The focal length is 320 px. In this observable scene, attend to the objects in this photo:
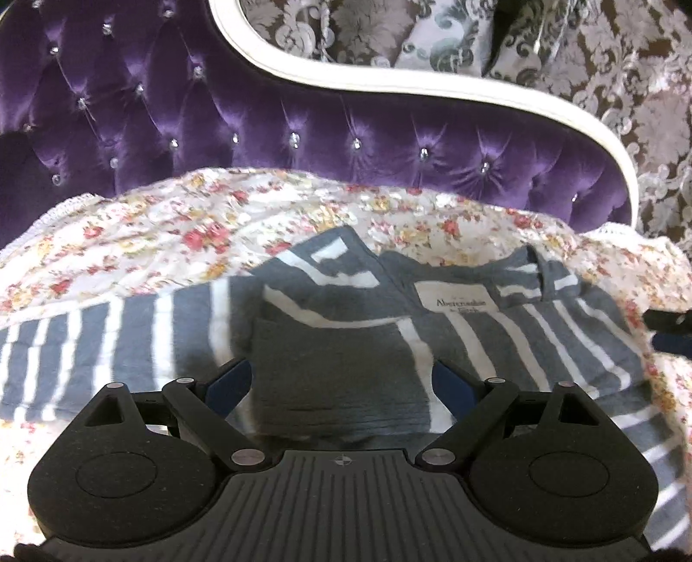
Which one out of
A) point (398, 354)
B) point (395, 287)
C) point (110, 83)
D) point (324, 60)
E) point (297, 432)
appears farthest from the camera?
point (324, 60)

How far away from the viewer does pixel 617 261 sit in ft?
1.23

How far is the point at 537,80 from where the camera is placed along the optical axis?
34.2 cm

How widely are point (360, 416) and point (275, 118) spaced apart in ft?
1.40

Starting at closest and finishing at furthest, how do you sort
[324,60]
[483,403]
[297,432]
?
[483,403]
[297,432]
[324,60]

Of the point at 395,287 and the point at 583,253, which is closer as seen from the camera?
the point at 395,287

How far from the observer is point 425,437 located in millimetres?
157

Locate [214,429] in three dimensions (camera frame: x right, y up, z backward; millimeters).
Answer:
(-31, -35, -70)

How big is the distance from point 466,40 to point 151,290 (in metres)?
0.50

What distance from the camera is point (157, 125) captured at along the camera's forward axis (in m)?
0.39

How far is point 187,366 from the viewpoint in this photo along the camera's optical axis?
0.554 ft

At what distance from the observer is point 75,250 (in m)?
0.26

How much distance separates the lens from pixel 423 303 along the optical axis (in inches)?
9.78

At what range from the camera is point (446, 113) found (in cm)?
39.9

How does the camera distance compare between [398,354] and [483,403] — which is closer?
[483,403]

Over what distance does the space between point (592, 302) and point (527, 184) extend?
9.53 inches

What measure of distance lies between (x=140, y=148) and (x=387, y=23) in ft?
1.39

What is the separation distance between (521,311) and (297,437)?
20.5 centimetres

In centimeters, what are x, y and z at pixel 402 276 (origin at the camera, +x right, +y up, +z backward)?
(5.2, 1.0, -26.7)

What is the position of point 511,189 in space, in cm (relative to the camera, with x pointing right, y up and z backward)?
(26.4, 15.5, -43.4)

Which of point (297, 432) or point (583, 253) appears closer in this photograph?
point (297, 432)

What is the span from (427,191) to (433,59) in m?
0.21

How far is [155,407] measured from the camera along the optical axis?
8.2cm
